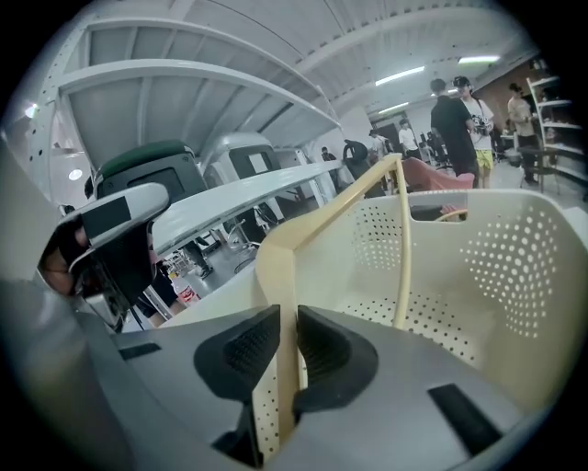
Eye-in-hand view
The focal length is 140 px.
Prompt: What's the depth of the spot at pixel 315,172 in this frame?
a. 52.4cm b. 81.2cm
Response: a

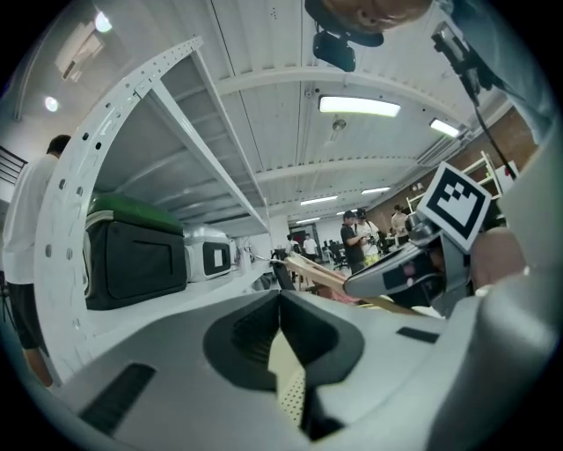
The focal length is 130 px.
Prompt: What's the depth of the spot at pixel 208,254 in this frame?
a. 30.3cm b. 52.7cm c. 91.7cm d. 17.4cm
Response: b

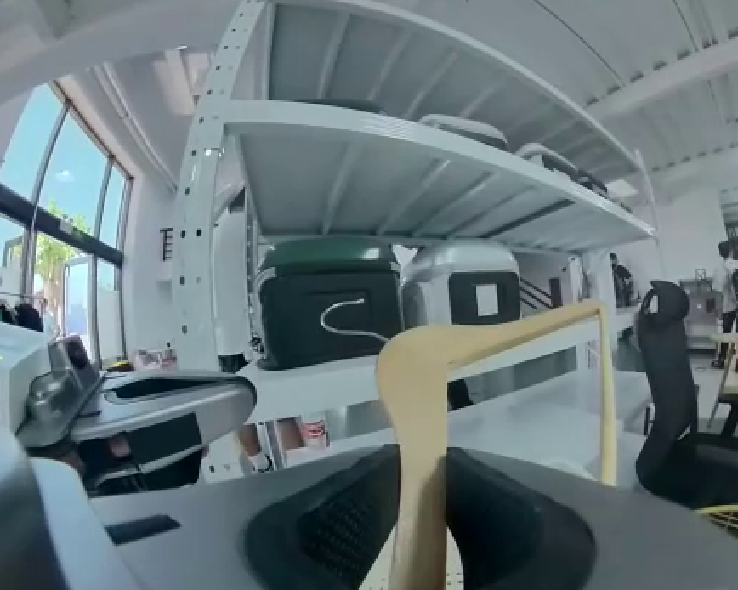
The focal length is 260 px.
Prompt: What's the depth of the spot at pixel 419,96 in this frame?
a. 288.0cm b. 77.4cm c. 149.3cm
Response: b

